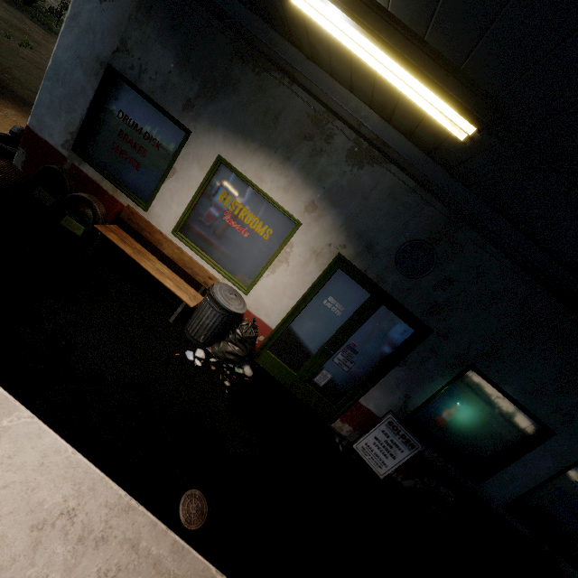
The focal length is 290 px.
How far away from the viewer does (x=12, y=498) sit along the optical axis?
2006 mm

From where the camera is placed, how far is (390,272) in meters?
4.51

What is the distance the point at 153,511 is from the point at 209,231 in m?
3.85

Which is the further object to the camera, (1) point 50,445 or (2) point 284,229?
(2) point 284,229

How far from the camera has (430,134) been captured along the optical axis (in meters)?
3.27

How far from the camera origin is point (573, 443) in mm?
4555

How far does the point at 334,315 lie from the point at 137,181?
4.16 m

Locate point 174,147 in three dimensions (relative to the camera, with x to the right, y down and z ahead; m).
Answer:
(-1.90, -2.35, 4.80)

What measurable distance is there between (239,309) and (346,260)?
1871 millimetres

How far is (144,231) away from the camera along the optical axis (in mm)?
5012

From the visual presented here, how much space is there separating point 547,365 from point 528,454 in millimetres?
1609

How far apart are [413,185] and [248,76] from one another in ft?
9.53

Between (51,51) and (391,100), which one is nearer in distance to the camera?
(391,100)

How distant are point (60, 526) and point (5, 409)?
104 cm

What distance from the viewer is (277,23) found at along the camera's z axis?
3.65 m

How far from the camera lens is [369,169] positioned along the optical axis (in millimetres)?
4238

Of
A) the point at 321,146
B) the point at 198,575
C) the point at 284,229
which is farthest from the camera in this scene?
the point at 284,229

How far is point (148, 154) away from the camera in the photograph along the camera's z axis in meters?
4.92

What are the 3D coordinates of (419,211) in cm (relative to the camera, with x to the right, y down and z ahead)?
(191, -113, 423)

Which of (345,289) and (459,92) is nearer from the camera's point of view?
(459,92)

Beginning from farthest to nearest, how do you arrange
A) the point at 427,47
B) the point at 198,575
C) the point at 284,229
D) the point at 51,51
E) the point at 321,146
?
the point at 51,51 > the point at 284,229 > the point at 321,146 > the point at 198,575 > the point at 427,47

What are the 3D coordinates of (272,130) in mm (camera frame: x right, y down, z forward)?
(-253, -2404, 4383)

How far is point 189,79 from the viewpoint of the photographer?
4.45 metres
